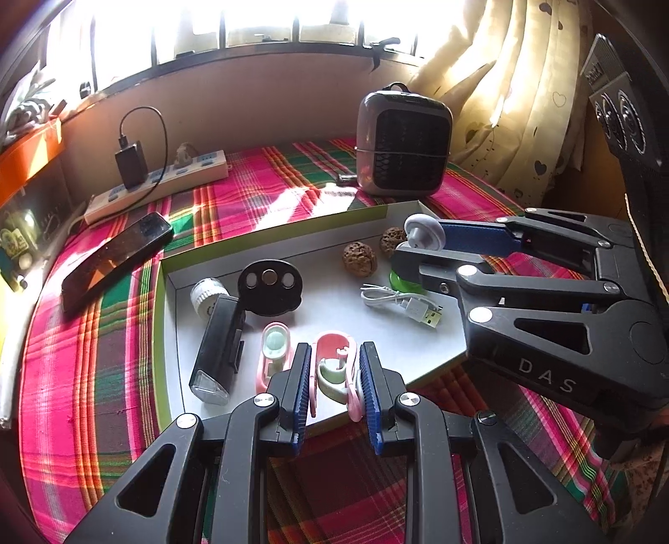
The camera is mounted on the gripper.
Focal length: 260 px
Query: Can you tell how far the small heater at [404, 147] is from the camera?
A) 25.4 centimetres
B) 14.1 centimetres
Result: A) 25.4 centimetres
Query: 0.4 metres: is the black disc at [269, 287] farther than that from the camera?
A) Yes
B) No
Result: B) No
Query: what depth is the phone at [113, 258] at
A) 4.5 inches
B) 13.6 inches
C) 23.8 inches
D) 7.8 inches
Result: D) 7.8 inches
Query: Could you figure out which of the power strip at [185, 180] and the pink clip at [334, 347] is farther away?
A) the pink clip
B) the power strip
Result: B) the power strip
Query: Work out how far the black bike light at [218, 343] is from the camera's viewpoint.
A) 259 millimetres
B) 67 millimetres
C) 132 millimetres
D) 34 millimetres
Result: C) 132 millimetres
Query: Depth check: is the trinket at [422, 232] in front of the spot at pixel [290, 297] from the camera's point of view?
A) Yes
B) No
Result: A) Yes
